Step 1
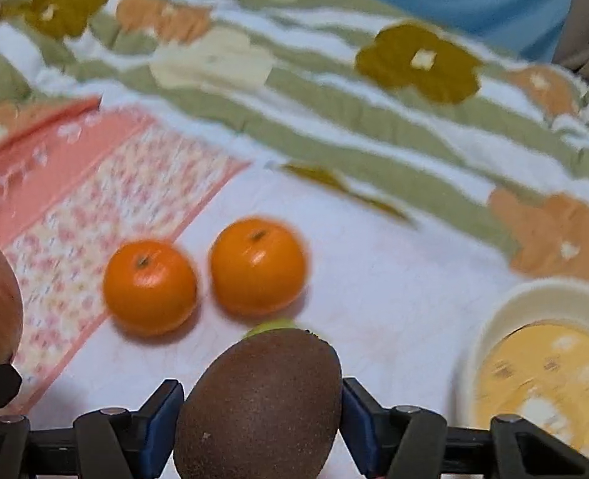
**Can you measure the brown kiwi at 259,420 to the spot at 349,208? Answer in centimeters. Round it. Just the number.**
26

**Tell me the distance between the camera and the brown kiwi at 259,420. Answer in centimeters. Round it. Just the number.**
11

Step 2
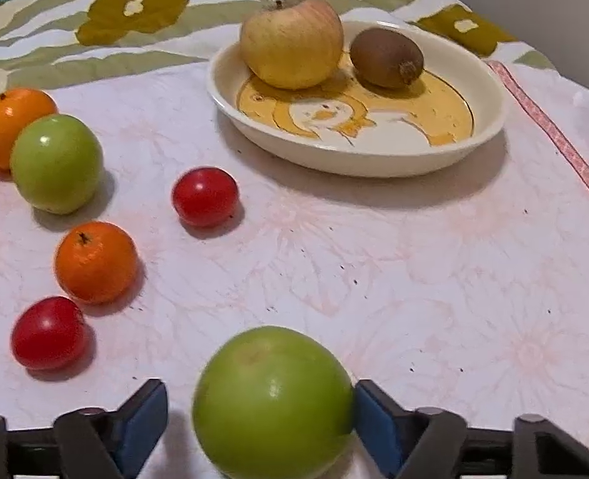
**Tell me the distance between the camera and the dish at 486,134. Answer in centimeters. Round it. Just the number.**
24

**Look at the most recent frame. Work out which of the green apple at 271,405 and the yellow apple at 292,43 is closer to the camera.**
green apple

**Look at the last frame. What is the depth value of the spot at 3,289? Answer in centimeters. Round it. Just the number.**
20

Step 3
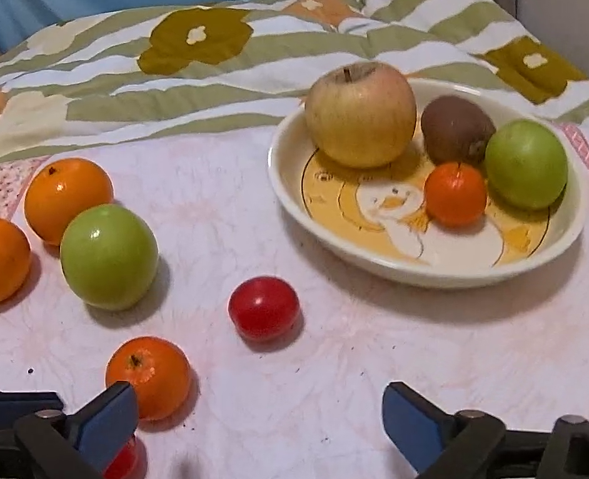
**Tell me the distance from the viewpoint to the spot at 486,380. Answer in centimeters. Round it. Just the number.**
20

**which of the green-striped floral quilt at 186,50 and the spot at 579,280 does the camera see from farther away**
green-striped floral quilt at 186,50

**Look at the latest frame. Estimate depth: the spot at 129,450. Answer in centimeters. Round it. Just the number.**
17

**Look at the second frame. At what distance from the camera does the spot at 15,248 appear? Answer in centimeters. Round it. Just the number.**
22

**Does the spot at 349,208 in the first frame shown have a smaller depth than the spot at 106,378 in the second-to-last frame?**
no

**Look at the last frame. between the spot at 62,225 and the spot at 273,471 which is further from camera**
spot at 62,225

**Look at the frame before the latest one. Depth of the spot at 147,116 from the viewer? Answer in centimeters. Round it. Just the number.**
31

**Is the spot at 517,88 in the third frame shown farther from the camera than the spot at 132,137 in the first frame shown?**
yes

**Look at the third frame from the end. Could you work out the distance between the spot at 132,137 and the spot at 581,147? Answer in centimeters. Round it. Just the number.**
75

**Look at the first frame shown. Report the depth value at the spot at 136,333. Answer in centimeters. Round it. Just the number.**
27

